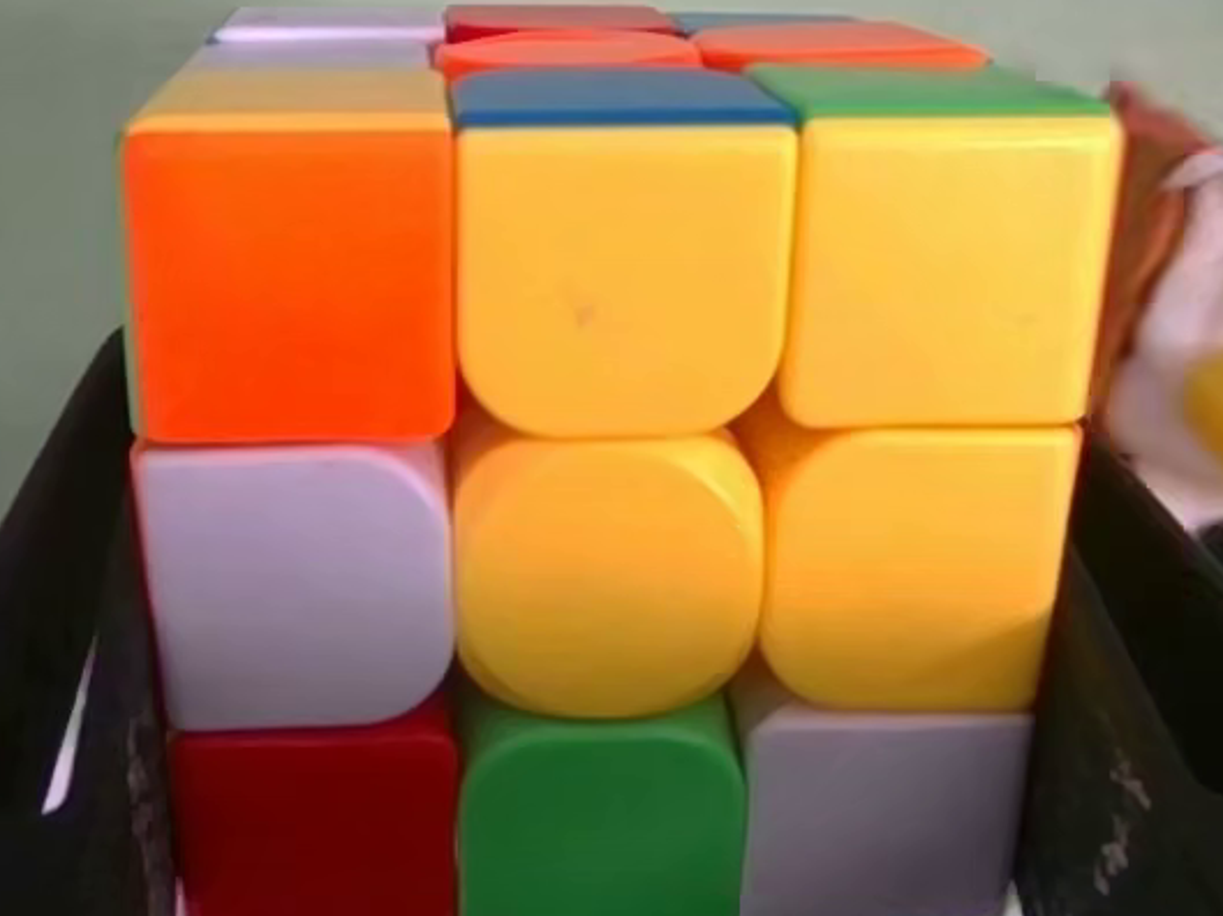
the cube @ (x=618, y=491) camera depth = 9.9 centimetres
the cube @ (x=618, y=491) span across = 2.1 centimetres
